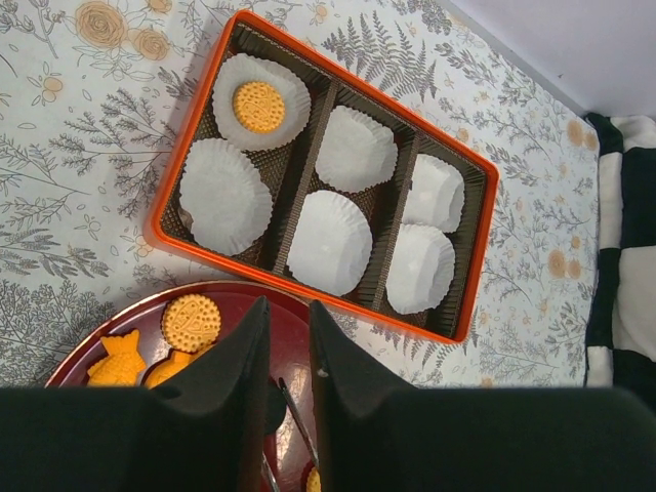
<question>After setting the jaws for the yellow cookie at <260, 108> and then reaching for the orange box at <251, 36>, is the jaw gap too wide or too narrow?</question>
<answer>too narrow</answer>
<question>If one were laid flat on top of the other, which could completely hide the other from above, the orange box at <251, 36> or the yellow cookie?</question>
<answer>the orange box</answer>
